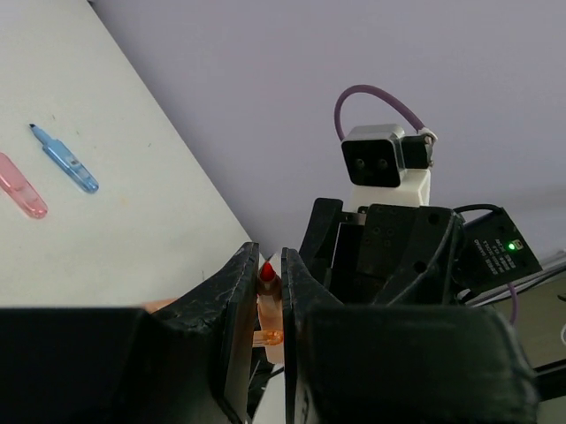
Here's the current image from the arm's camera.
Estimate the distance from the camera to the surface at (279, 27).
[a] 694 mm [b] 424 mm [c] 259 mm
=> [a]
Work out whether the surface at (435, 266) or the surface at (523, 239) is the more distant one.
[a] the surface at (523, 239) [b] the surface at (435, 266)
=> [a]
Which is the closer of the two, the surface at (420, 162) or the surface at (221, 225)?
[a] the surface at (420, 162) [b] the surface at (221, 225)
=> [a]
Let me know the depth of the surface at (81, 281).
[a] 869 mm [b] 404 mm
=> [b]
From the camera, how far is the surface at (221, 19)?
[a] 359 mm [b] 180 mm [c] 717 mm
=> [c]
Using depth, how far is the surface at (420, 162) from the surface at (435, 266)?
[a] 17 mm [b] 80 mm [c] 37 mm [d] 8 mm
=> [b]
